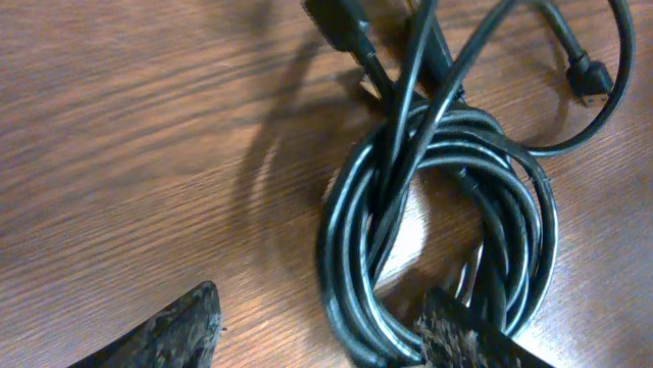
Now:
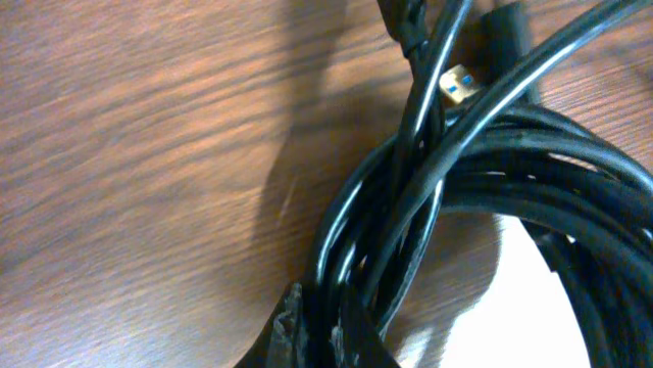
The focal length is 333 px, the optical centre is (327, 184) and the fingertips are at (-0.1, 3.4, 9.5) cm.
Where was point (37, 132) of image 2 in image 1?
[4, 130]
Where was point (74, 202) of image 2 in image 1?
[39, 189]
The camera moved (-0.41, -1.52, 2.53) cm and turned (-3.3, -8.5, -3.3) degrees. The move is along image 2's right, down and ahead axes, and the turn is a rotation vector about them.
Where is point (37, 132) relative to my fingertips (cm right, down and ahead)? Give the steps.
In image 1: (4, 130)
Lens distortion: small
Without the rotation = (4, 130) rotated by (3.3, 8.5, 3.3) degrees = (89, 102)
Shift in x = 89 - 37 = 52 px
Pixels from centre = 89 - 327 = -238 px
Depth = (focal length × move right - pixels from centre × move ahead) / shift = (333 × (-0.41) - (-238) × 2.53) / 52 = (-136.53 - (-602.14)) / 52 = 465.61 / 52 = 9.0 cm
Right of the camera = (x - centre x) × depth / focal length = (37 - 327) × 9.0 / 333 = -7.8 cm
Down from the camera = (y - centre y) × depth / focal length = (132 - 184) × 9.0 / 333 = -1.4 cm
Offset = (right, down, depth) - fingertips = (-7.8, -1.4, 9.0) - (-0.1, 3.4, 9.5) = (-7.7, -4.8, -0.5) cm
Would closing now pinch that exact spot? no
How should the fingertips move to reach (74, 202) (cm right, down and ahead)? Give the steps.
In image 1: (39, 189)
Lens distortion: small
Without the rotation = (39, 189) rotated by (3.3, 8.5, 3.3) degrees = (116, 157)
Shift in y = 157 - 202 = -45 px
Pixels from centre = 157 - 184 = -27 px
Depth = (focal length × move down - pixels from centre × move ahead) / shift = (333 × (-1.52) - (-27) × 2.53) / (-45) = (-506.16 - (-68.31)) / (-45) = -437.85 / (-45) = 9.7 cm
Right of the camera = (x - centre x) × depth / focal length = (74 - 327) × 9.7 / 333 = -7.4 cm
Down from the camera = (y - centre y) × depth / focal length = (202 - 184) × 9.7 / 333 = 0.5 cm
Offset = (right, down, depth) - fingertips = (-7.4, 0.5, 9.7) - (-0.1, 3.4, 9.5) = (-7.3, -2.9, 0.2) cm
Would closing now pinch that exact spot? no
